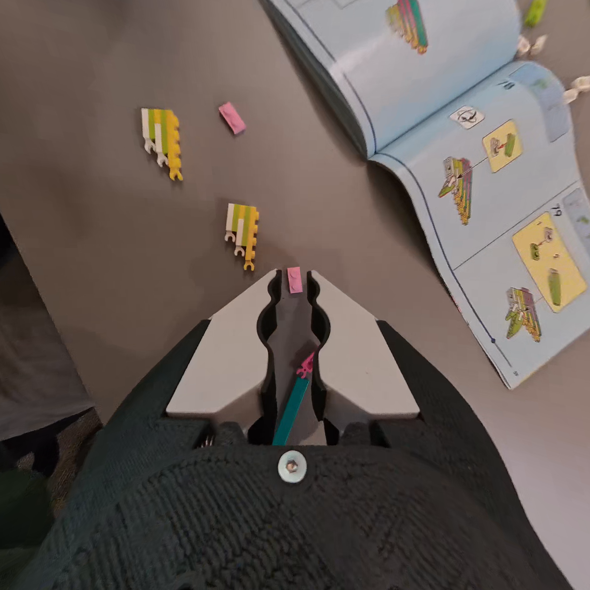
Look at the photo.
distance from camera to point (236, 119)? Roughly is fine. about 15 cm
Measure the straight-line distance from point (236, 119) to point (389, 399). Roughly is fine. about 17 cm
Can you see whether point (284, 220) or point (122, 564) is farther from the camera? point (284, 220)
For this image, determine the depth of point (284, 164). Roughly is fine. about 16 cm
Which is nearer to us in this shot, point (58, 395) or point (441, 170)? point (441, 170)
